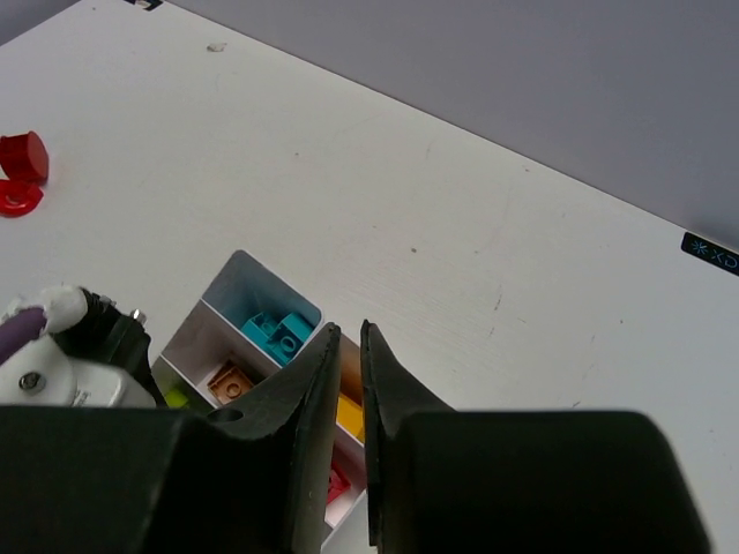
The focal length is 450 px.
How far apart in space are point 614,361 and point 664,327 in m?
0.079

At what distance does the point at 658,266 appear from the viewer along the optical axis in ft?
1.745

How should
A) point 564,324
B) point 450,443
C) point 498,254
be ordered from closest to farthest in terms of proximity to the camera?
point 450,443 → point 564,324 → point 498,254

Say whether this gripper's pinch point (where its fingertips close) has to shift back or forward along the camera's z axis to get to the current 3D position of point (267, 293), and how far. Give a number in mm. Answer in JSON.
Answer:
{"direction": "forward", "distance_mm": 237}

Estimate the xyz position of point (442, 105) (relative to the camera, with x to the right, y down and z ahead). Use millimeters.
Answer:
(101, -246, 623)

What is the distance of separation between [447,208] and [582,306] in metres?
0.193

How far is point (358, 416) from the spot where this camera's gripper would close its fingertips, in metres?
0.215

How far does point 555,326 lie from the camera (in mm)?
487

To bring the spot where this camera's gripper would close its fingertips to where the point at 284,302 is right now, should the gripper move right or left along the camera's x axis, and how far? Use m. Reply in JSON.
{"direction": "left", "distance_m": 0.064}

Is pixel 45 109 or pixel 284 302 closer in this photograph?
pixel 284 302

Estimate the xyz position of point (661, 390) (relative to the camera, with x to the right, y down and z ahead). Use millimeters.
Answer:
(296, 109, 455)

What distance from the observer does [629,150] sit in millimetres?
529

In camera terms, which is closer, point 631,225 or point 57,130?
point 631,225

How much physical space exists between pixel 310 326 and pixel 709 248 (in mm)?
504

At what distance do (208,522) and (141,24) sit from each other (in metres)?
0.883

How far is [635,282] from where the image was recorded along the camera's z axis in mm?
519

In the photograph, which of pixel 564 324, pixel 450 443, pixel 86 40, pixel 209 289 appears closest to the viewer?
pixel 450 443

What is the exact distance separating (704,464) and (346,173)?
1.613 ft

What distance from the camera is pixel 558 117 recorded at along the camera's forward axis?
546mm

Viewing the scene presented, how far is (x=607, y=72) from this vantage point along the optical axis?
0.479 m

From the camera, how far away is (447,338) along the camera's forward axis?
474 millimetres

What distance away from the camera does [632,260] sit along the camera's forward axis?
534 millimetres

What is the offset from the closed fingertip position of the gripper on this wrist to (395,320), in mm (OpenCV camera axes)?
(33, 22, 332)

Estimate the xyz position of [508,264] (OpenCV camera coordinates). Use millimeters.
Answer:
(161, -22, 523)

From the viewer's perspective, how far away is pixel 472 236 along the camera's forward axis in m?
0.541

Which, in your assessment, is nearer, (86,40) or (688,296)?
(688,296)

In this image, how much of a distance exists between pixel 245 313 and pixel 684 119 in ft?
1.625
